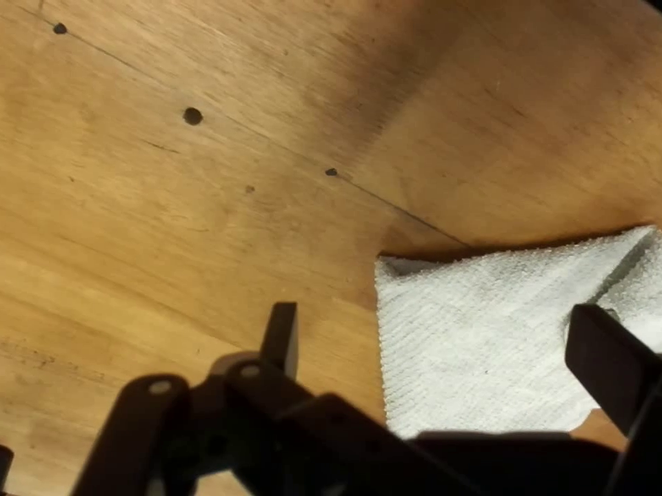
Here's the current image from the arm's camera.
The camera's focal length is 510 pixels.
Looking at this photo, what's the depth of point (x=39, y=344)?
36.9cm
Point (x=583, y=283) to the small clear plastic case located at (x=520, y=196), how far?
This photo doesn't show any small clear plastic case.
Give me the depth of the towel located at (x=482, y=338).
31.9cm
